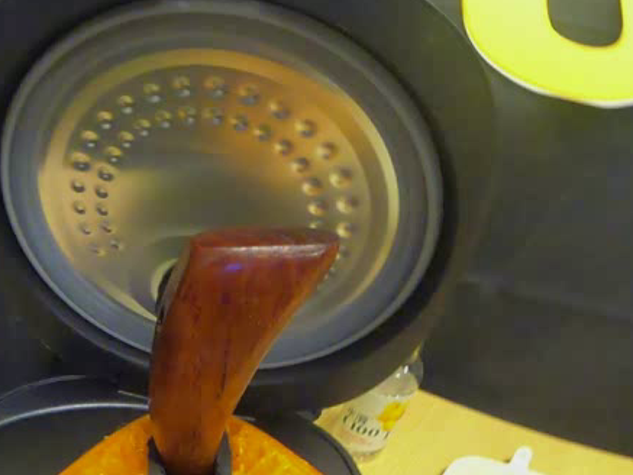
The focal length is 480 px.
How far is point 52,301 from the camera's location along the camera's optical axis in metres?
0.192

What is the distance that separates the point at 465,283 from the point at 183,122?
539mm

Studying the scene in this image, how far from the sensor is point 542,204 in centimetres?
56.6

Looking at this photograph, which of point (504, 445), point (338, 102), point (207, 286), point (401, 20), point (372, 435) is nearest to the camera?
point (207, 286)

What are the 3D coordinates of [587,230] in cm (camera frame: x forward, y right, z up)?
(55.0, 36.9, 0.6)

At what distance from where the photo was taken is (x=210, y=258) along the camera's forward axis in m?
0.086

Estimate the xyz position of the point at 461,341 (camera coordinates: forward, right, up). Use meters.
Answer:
(0.633, 0.213, -0.164)

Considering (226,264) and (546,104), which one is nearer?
(226,264)

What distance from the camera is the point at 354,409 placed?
0.432 m

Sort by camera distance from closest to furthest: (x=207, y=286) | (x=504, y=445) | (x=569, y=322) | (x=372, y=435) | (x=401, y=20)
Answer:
(x=207, y=286)
(x=401, y=20)
(x=372, y=435)
(x=504, y=445)
(x=569, y=322)

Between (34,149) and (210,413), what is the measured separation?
13.7cm

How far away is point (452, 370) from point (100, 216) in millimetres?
592

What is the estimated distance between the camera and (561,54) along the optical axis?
1.683 ft

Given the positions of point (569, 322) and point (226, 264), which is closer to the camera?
point (226, 264)

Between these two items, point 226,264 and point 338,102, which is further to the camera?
point 338,102

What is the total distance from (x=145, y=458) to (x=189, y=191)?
0.113m

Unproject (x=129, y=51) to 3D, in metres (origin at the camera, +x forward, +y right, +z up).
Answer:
(0.137, -0.060, 0.072)

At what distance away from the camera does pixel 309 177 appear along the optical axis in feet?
0.551

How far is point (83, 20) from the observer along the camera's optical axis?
12.4cm

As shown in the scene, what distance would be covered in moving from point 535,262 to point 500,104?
23.3 cm

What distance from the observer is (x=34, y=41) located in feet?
0.410

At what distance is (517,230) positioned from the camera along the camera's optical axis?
1.915 feet
